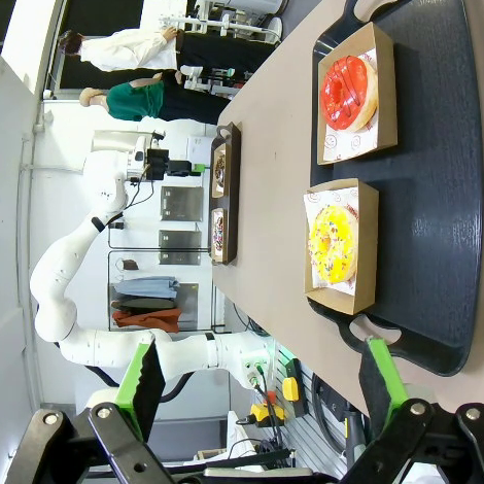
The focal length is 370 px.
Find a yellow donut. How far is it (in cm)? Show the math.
Pixel: (335, 231)
Endpoints: (333, 206), (333, 282)
Apparent span = 282 - 206 = 76 px
True span ~ 8.7 cm
Depth = focal length * true span / apparent span = 370 * 8.7 / 76 = 42.4 cm
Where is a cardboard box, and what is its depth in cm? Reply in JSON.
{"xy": [369, 38], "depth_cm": 33.8}
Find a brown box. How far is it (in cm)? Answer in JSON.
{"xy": [344, 303], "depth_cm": 39.9}
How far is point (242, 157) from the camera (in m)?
0.929
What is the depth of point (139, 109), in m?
2.749
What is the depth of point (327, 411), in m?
0.756
